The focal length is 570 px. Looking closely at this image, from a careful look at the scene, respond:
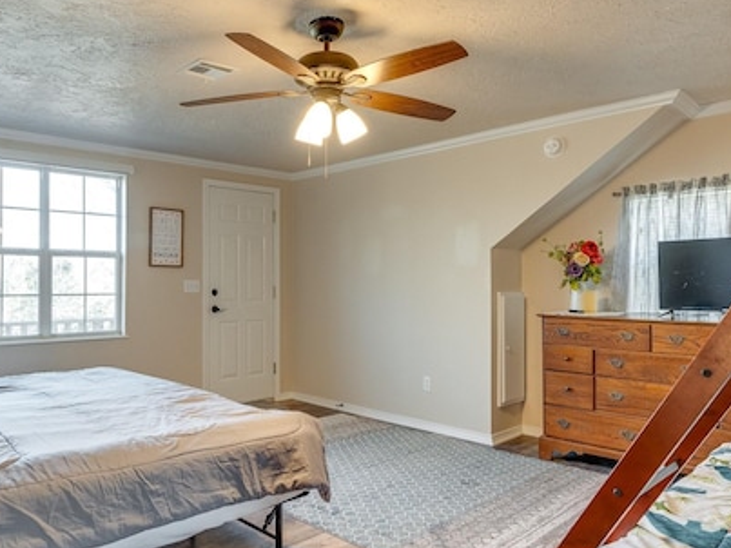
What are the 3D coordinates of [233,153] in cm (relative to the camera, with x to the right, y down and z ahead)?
(-117, -105, 491)

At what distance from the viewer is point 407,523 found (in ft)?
9.90

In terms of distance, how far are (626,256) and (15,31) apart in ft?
13.3

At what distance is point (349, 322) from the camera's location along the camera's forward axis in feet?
18.3

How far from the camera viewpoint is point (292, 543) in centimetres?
273

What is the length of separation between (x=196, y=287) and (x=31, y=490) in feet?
12.1

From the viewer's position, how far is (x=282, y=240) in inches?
237

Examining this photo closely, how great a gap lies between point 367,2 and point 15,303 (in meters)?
3.47

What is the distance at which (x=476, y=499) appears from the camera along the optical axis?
11.1 feet

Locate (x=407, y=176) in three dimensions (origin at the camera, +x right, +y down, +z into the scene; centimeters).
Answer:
(34, -85, 510)

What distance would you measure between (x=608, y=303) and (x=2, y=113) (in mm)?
4479

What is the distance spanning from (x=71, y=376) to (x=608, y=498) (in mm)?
3006

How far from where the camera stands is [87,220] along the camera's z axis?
4515mm

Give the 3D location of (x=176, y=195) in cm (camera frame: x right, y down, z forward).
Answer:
(-173, -72, 506)

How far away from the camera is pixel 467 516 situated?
3143 millimetres

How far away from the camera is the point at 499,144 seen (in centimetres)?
451

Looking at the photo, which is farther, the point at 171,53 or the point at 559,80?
the point at 559,80

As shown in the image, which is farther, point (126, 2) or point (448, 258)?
point (448, 258)

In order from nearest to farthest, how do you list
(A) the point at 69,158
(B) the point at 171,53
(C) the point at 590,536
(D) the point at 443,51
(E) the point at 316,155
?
(C) the point at 590,536, (D) the point at 443,51, (B) the point at 171,53, (A) the point at 69,158, (E) the point at 316,155

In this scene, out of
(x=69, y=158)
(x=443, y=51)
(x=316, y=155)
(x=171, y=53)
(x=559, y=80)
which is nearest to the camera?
(x=443, y=51)

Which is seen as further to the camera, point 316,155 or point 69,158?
point 316,155

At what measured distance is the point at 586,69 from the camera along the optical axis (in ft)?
10.7

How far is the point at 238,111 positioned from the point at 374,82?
1.59 metres
